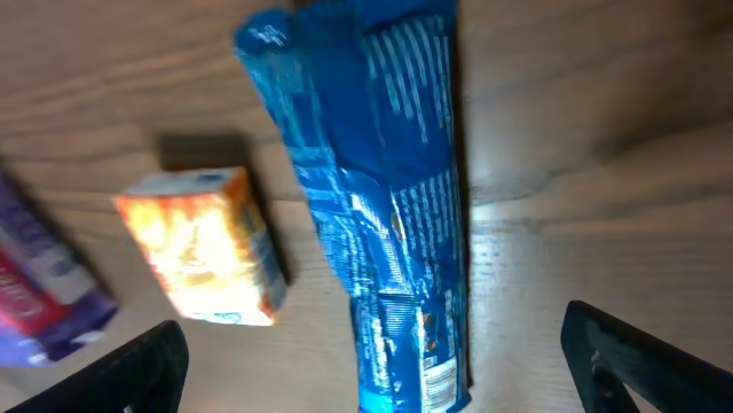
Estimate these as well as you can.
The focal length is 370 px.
To slide the orange packet at pixel column 189, row 212 toward the blue packet at pixel column 345, row 59, which way do I push it, right or left, from the camera's view?
right
Taking image rows numbered from the bottom, is the row of the blue packet at pixel column 345, row 59 minus the row of the orange packet at pixel column 189, row 212 negative or positive?
positive
Is the orange packet at pixel column 189, row 212 closest to the right or left edge of the photo?
left
If a fog effect that thickens with distance were added to this image, which of the orange packet at pixel column 189, row 212 or the blue packet at pixel column 345, row 59 would stay more clearly visible?
the blue packet
